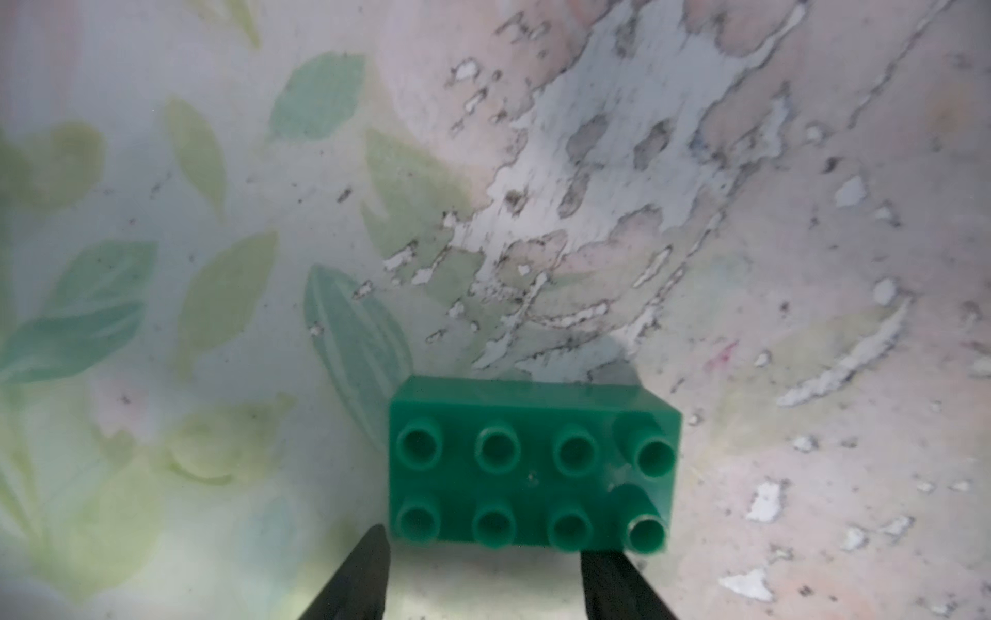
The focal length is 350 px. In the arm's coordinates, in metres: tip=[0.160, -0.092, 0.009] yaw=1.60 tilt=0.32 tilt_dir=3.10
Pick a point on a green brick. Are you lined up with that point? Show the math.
Green brick: pixel (521, 463)
Spot straight below the gripper: (484, 525)
Offset right in the picture ≈ 0.008 m
Offset up in the picture ≈ 0.027 m
Picture right, in the arm's axes = (cos(yaw), sin(yaw)) = (cos(1.60), sin(1.60)) = (-0.029, 1.000)
Picture up, in the arm's axes = (-sin(yaw), cos(yaw)) = (-1.000, -0.029)
Move = offset right · picture right + offset up · picture up = 0.008 · (-0.029, 1.000) + 0.027 · (-1.000, -0.029) = (-0.027, 0.007) m
Goal = tip + move = (0.160, -0.092) + (-0.027, 0.007) = (0.133, -0.085) m
Length of the move = √((-0.027)² + 0.007²) = 0.028 m
Lined up (within 0.02 m)? 0.028 ≥ 0.02, so no
